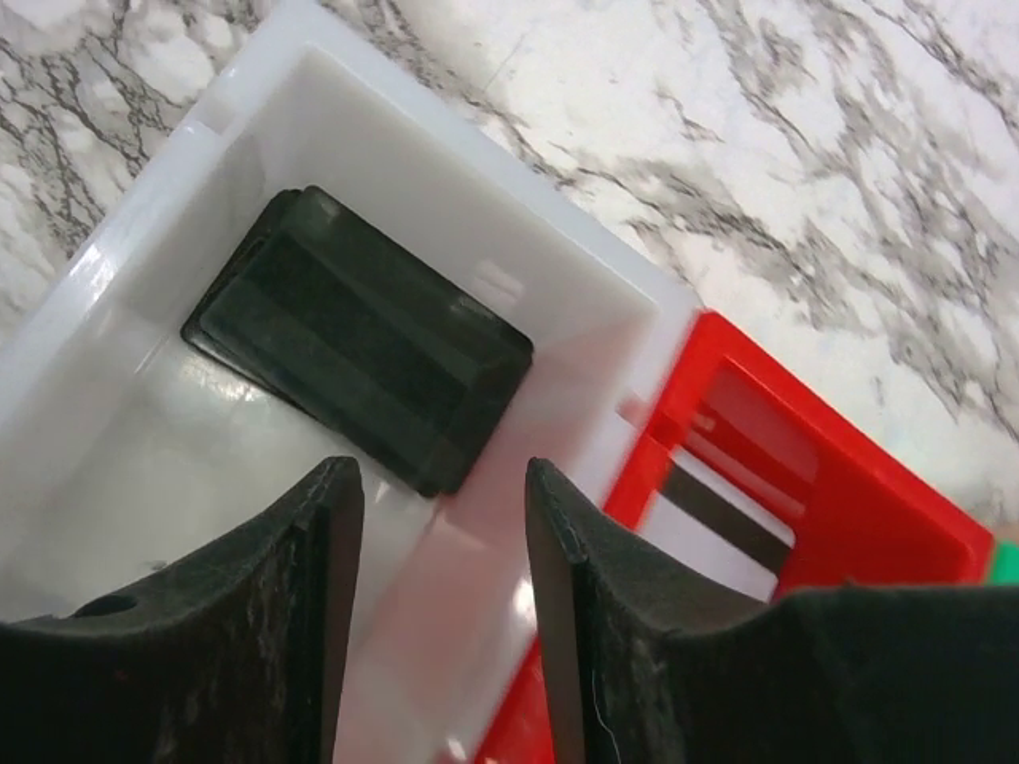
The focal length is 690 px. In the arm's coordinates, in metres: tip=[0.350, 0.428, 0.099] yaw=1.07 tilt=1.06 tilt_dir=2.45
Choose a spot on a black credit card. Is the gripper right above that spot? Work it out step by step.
Black credit card: at (362, 338)
Where the gripper would land: (383, 481)
Error right in the picture ≈ -0.007 m
Error up in the picture ≈ 0.043 m
Picture right, in the arm's axes = (cos(yaw), sin(yaw)) = (cos(1.07), sin(1.07)) = (0.480, 0.877)
Picture up, in the arm's axes = (-sin(yaw), cos(yaw)) = (-0.877, 0.480)
Move = error right × picture right + error up × picture up = -0.007 × (0.480, 0.877) + 0.043 × (-0.877, 0.480) = (-0.041, 0.015) m
Goal = tip + move = (0.350, 0.428) + (-0.041, 0.015) = (0.309, 0.443) m
Length of the move = √((-0.041)² + 0.015²) = 0.044 m
Lined up (within 0.02 m)? 0.044 ≥ 0.02, so no
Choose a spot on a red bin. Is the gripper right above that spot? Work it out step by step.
Red bin: at (901, 526)
Where the gripper would land: (383, 481)
Error right in the picture ≈ 0.140 m
Error up in the picture ≈ -0.014 m
Picture right, in the arm's axes = (cos(yaw), sin(yaw)) = (cos(1.07), sin(1.07)) = (0.480, 0.877)
Picture up, in the arm's axes = (-sin(yaw), cos(yaw)) = (-0.877, 0.480)
Move = error right × picture right + error up × picture up = 0.140 × (0.480, 0.877) + (-0.014) × (-0.877, 0.480) = (0.079, 0.116) m
Goal = tip + move = (0.350, 0.428) + (0.079, 0.116) = (0.429, 0.544) m
Length of the move = √(0.079² + 0.116²) = 0.140 m
Lined up (within 0.02 m)? 0.140 ≥ 0.02, so no
